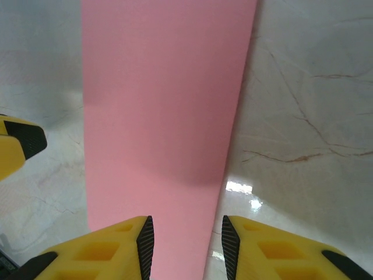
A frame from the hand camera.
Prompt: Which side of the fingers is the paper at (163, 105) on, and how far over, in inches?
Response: It comes to 0.5 in to the left.

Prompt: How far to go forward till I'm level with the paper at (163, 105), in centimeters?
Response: About 4.7 cm along the axis.

